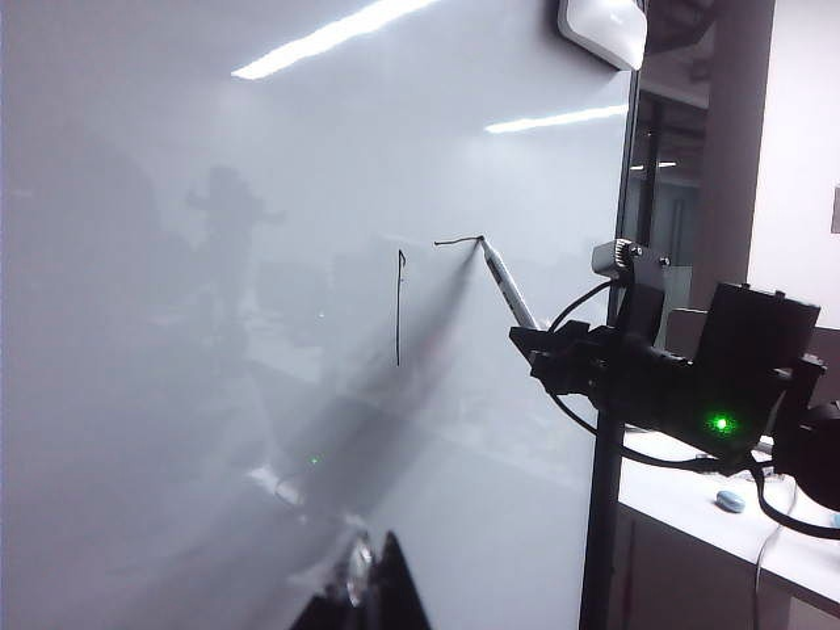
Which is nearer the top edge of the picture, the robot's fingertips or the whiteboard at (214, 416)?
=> The whiteboard at (214, 416) is closer to the top edge than the robot's fingertips.
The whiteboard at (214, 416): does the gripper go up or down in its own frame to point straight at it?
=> The gripper should go down.
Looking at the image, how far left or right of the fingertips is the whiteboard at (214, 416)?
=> Probably 14.5 centimeters left.
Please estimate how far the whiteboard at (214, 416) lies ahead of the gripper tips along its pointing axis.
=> Approximately 26.6 centimeters.
